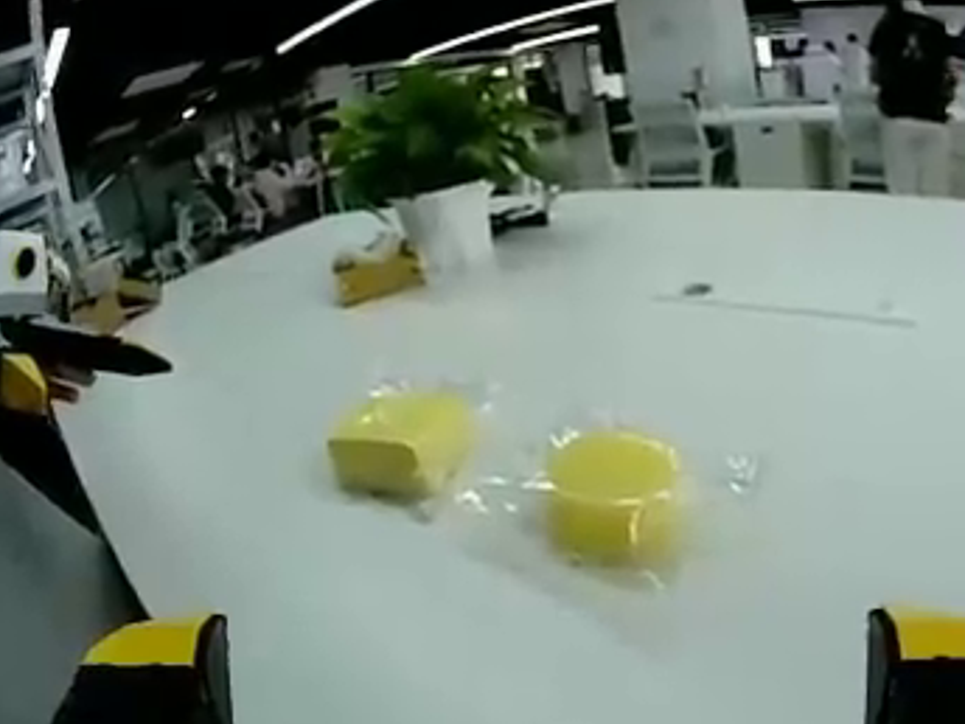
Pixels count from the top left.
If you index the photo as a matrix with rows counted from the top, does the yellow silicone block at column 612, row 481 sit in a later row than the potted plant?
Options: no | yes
yes
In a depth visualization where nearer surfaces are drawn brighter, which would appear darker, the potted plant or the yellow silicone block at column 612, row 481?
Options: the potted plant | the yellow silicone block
the potted plant
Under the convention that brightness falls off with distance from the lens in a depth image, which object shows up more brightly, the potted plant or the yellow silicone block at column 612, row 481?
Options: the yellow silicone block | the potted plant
the yellow silicone block
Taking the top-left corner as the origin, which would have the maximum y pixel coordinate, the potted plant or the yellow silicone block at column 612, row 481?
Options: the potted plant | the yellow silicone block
the yellow silicone block
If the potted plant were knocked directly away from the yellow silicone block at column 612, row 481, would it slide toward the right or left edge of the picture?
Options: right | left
left
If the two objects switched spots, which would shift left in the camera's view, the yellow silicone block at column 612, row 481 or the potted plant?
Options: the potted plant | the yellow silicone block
the yellow silicone block
